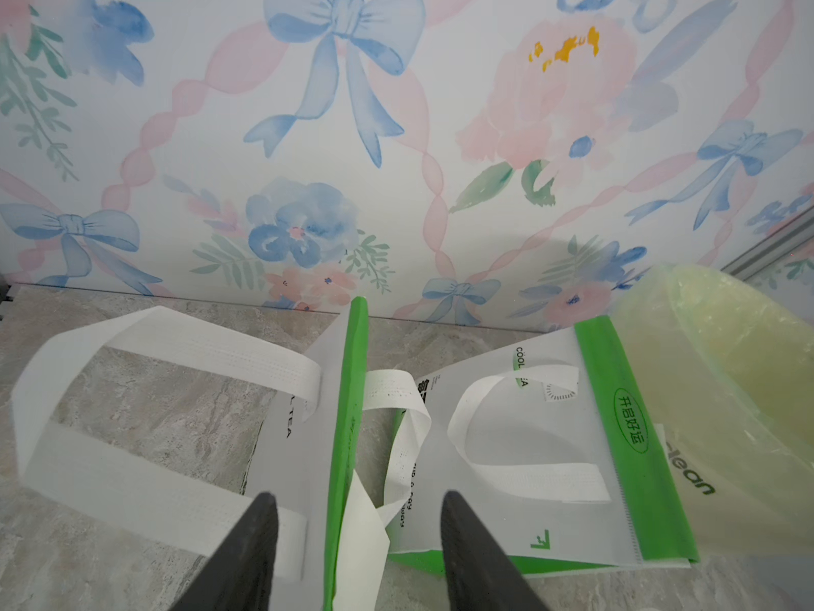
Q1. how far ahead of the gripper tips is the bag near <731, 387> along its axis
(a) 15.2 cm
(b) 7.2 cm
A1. (a) 15.2 cm

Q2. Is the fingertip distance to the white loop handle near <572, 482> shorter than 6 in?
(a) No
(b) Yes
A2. (a) No

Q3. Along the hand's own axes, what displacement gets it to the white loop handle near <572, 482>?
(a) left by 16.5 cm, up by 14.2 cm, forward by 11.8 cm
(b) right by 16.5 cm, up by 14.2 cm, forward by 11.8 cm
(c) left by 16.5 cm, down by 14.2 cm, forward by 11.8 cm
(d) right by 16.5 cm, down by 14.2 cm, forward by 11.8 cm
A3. (d) right by 16.5 cm, down by 14.2 cm, forward by 11.8 cm

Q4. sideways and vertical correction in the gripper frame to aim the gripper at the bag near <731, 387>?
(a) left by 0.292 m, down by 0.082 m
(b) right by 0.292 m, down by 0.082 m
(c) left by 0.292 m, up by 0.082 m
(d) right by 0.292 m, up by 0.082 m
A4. (b) right by 0.292 m, down by 0.082 m

